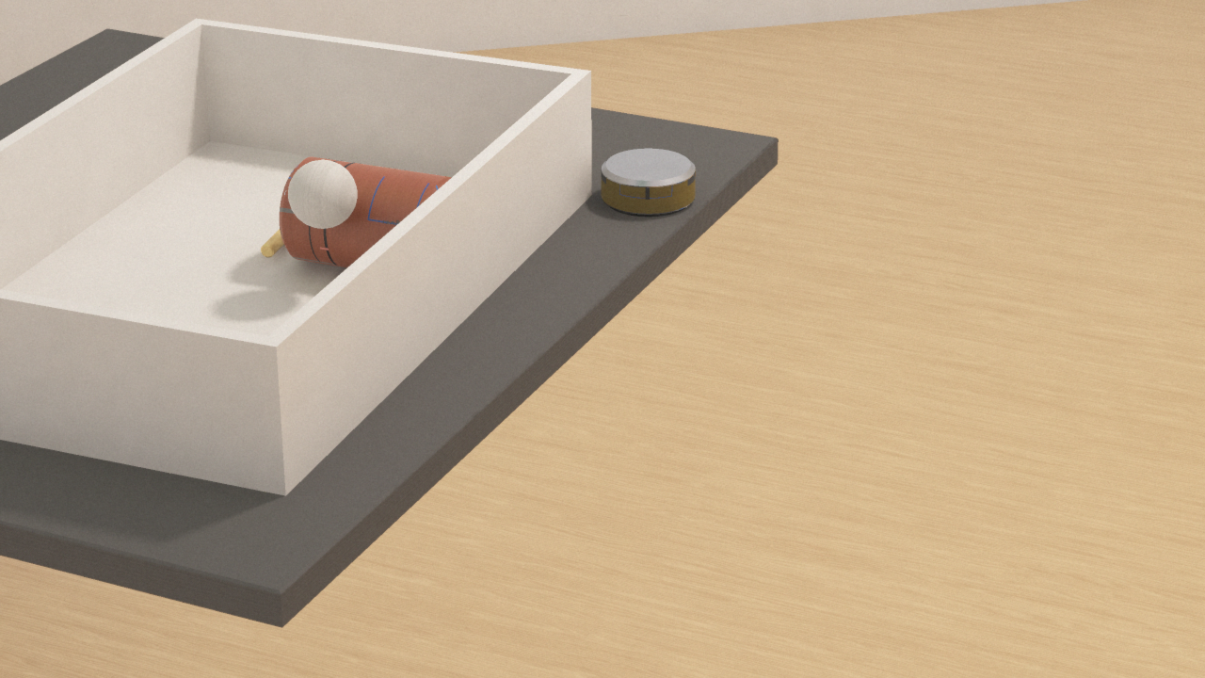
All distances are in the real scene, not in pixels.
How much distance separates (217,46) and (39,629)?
1.12 m

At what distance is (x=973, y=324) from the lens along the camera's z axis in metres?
4.15

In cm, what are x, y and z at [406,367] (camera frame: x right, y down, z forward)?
(-15.4, 2.3, 210.8)

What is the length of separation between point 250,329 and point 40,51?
3.05 metres

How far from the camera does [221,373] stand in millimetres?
1915

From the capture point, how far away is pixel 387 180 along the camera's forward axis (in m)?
2.24

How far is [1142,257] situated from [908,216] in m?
0.40

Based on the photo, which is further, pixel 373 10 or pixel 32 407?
pixel 373 10

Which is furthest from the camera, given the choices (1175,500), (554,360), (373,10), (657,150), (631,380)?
(373,10)

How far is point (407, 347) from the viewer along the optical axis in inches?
82.80

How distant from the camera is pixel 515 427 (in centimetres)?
385.0

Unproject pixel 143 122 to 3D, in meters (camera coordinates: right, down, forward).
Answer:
(-0.417, -0.196, 2.435)

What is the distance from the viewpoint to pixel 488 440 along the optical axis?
381.4cm

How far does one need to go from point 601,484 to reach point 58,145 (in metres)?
1.51

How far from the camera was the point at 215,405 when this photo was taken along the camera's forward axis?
6.331 feet

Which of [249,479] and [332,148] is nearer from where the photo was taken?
[249,479]

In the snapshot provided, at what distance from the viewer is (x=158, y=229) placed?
2.37 meters

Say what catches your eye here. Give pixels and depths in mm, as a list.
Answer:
- ball [322,194]: 2184 mm
